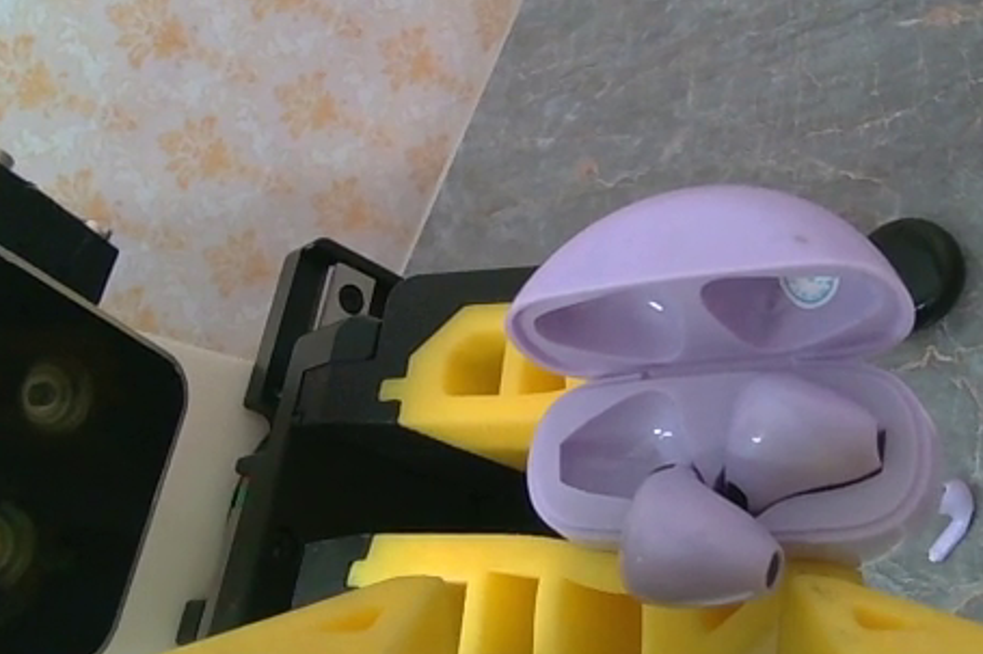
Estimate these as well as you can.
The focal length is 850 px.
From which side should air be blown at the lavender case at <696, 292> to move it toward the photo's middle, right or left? Right
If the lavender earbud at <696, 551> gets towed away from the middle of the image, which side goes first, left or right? Right
